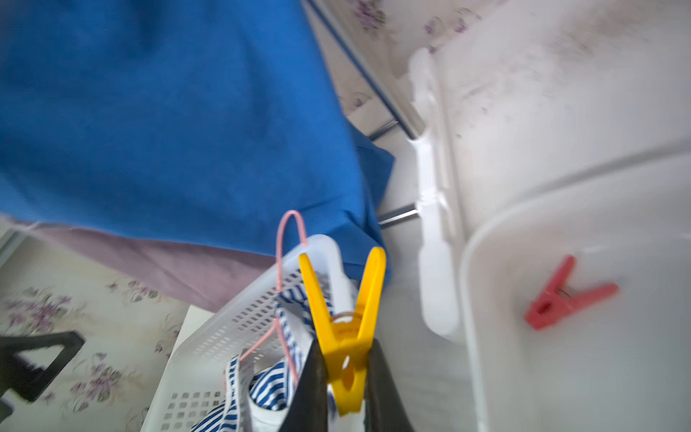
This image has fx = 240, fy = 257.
Would the shallow translucent white plastic tub at (471,269) be farther from the viewpoint than the point at (438,162)? Answer yes or no. Answer: No
Depth ordering question: the point at (245,218) in front of the point at (633,180) relative to the camera? Answer yes or no. Answer: No
How far into the scene is the point at (523,110), counting from the camera? Use centimeters. Leave out the unit. Answer: 26.6
Depth comparison between the point at (161,180) and the point at (401,227): which is farther? Answer: point at (401,227)
How far into the scene is the point at (427,272), counting from the camera? Use centimeters. Leave out the unit. Answer: 21.0
what is distance between the shallow translucent white plastic tub at (471,269) and the point at (438,162)
Use centimeters. Leave out the unit. Answer: 13.3
